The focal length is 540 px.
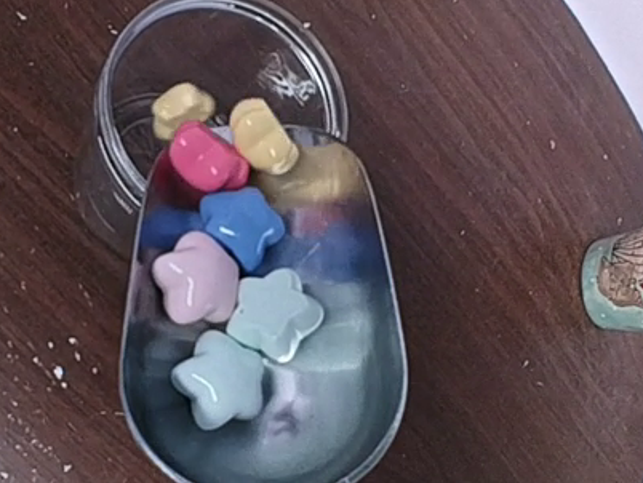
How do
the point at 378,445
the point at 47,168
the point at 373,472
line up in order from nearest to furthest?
1. the point at 378,445
2. the point at 47,168
3. the point at 373,472

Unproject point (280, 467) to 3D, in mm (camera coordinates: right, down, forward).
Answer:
(-7, 43, 97)

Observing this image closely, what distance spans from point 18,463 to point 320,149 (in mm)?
187

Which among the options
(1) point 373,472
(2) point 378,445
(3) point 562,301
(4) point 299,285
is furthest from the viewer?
(3) point 562,301

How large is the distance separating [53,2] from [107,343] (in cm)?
17.0

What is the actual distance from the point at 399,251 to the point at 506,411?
0.14m

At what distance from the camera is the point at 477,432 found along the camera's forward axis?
328mm

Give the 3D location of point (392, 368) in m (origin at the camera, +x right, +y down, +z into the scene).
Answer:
(0.015, 0.026, 0.109)

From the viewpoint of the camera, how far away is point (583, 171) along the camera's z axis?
1.395 ft

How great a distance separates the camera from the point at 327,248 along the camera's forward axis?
0.13 meters

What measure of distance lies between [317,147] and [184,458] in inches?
3.30

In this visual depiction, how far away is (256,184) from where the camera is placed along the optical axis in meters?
0.14

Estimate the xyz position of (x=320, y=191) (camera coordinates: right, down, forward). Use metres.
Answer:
(0.000, -0.013, 0.138)

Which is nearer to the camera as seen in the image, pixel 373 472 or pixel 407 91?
pixel 373 472

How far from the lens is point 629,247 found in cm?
36.9

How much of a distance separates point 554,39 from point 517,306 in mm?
249

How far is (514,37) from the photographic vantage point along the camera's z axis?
40.4 cm

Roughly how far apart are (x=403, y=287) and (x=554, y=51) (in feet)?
0.91

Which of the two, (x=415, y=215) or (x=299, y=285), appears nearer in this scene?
(x=299, y=285)

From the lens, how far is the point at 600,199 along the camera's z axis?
1.427 feet

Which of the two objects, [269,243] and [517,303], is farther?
[517,303]

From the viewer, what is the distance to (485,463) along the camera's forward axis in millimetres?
330

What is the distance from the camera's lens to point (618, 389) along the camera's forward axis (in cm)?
42.1
